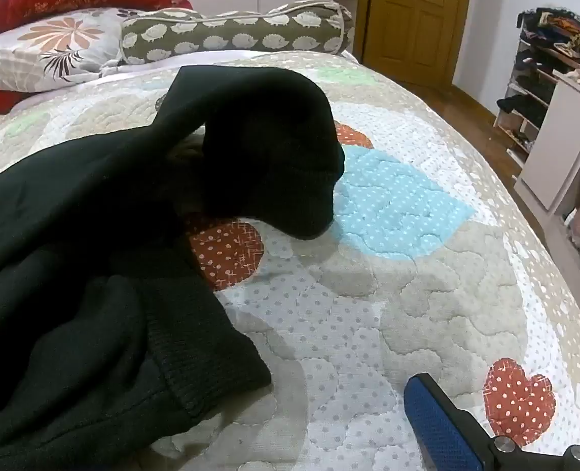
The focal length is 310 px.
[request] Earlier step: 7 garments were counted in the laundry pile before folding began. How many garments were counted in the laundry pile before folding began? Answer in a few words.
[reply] 7 garments
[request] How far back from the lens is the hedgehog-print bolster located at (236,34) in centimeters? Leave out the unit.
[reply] 45.8
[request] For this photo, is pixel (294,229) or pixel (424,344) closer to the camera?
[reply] pixel (424,344)
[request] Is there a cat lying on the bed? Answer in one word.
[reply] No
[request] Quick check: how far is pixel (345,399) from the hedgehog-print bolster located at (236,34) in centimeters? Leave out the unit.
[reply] 55.9
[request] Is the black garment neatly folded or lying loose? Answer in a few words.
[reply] Lying loose and rumpled
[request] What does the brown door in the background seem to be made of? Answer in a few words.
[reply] Wood
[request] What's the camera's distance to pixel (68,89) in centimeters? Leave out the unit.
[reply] 41.2
